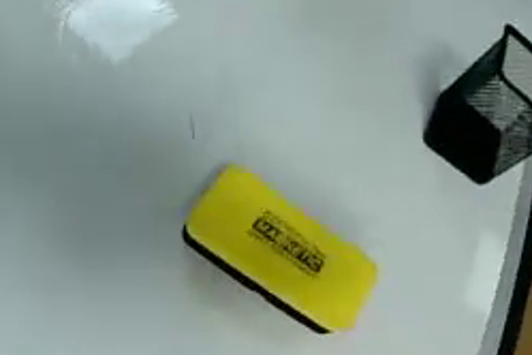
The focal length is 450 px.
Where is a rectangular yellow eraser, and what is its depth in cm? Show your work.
Position in the image: (246, 227)
Endpoints: (204, 197), (360, 308)
Span in pixels = √((360 - 204)² + (308 - 197)²) = 191 px
Real span ≈ 10.8 cm
Distance = focal length × real span / span in pixels = 450 × 10.8 / 191 = 25.4 cm
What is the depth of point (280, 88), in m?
0.326
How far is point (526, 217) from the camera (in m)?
0.387
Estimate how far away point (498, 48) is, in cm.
30.9
